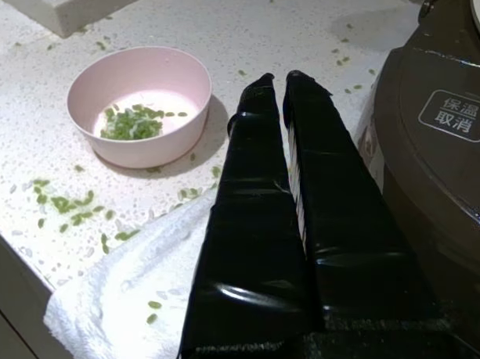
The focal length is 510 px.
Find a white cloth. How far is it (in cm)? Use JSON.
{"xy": [122, 345], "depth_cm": 30.0}
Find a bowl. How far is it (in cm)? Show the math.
Pixel: (156, 77)
Opposite edges: (67, 107), (207, 107)
Size in the image = 207 − 67 = 140 px
Actual size ≈ 11.5 cm
Depth = focal length × actual size ÷ size in the image = 510 × 11.5 ÷ 140 = 41.9 cm
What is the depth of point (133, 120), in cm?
43.3
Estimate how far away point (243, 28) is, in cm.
55.0
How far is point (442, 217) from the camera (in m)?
0.155
